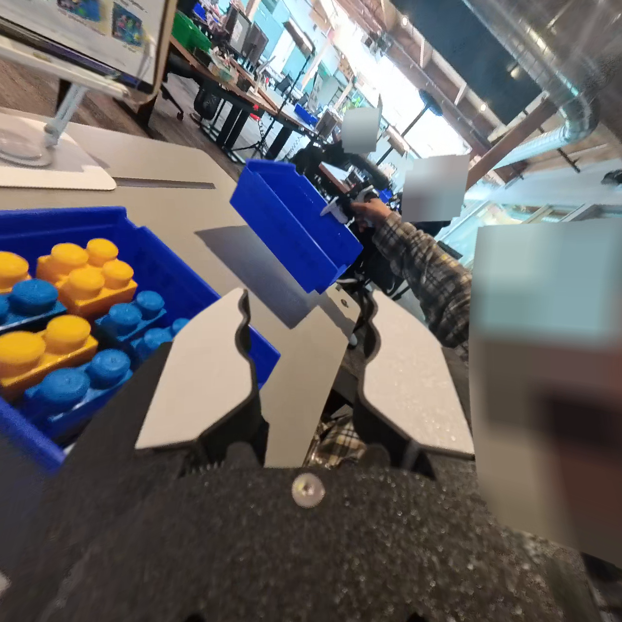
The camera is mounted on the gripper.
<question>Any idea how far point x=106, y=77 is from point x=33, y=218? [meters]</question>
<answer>0.289</answer>
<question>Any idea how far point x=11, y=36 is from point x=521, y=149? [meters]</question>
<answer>5.775</answer>
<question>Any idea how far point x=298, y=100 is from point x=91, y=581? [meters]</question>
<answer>5.551</answer>
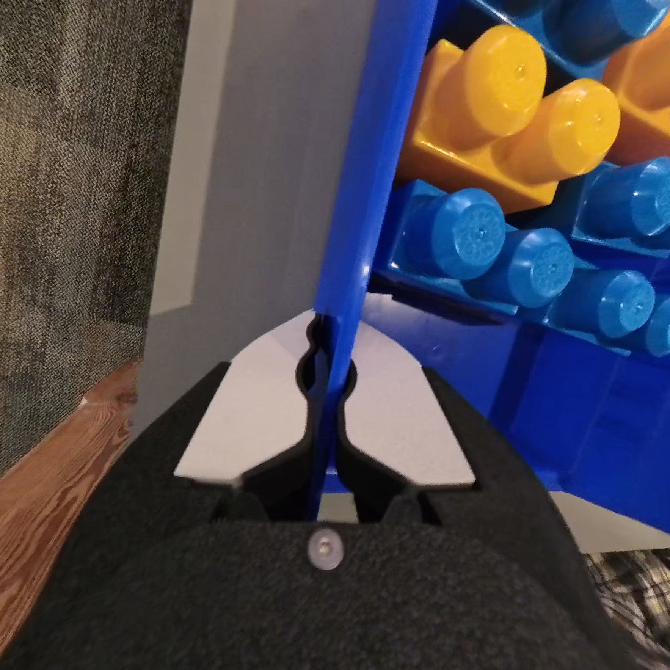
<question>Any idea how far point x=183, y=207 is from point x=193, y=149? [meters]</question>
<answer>0.028</answer>
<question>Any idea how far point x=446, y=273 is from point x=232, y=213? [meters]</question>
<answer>0.117</answer>
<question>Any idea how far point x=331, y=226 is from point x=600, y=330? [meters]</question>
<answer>0.119</answer>
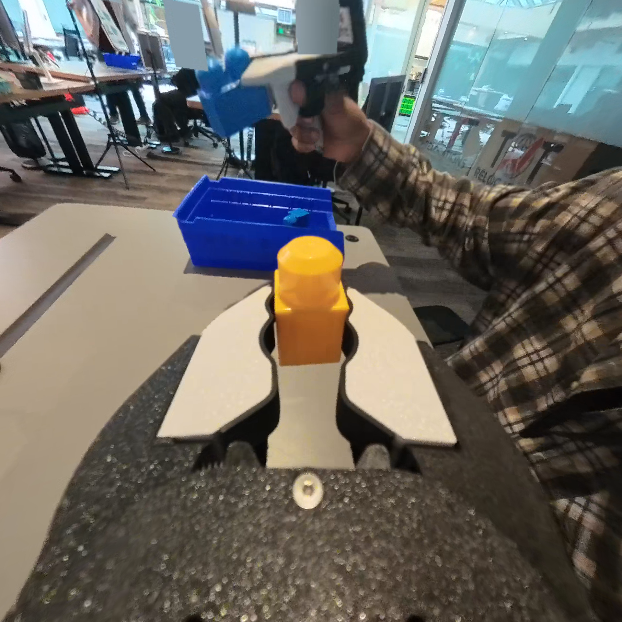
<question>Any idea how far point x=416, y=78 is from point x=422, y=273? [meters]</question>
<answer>3.765</answer>
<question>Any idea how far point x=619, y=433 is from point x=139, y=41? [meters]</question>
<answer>4.418</answer>
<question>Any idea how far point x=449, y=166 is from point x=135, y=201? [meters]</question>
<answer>3.376</answer>
